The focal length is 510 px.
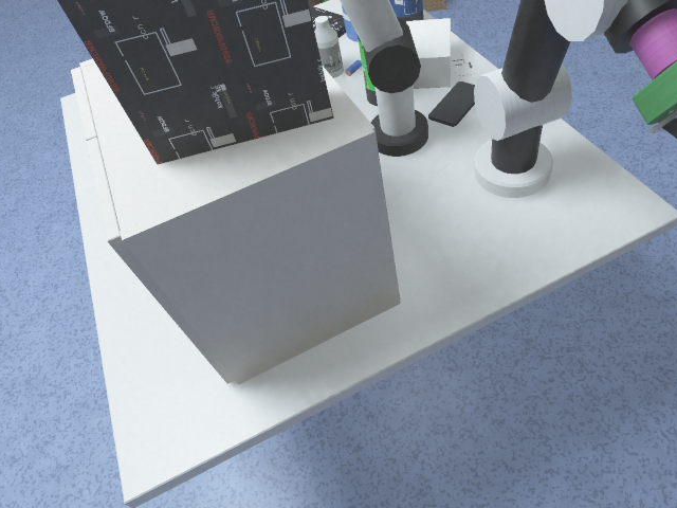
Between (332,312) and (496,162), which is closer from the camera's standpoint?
(332,312)

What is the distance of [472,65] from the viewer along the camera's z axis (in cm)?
119.6

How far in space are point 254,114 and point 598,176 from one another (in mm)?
676

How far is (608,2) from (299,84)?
31.7cm

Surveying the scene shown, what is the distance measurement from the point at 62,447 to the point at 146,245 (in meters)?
1.209

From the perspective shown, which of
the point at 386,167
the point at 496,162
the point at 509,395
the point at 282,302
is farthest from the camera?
the point at 509,395

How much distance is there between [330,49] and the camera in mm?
1200

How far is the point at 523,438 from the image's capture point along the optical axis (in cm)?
124.9

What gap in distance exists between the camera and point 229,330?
695 mm

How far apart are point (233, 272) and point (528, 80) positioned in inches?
20.05

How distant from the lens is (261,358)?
0.773 meters

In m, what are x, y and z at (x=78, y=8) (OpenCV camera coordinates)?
(-0.220, -0.208, 0.452)

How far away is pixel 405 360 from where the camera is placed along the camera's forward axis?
0.777m

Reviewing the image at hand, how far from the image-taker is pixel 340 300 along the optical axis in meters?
0.754

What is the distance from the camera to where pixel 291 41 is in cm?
50.8

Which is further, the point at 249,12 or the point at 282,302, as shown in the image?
the point at 282,302

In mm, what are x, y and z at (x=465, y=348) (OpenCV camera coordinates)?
(358, 266, 1422)
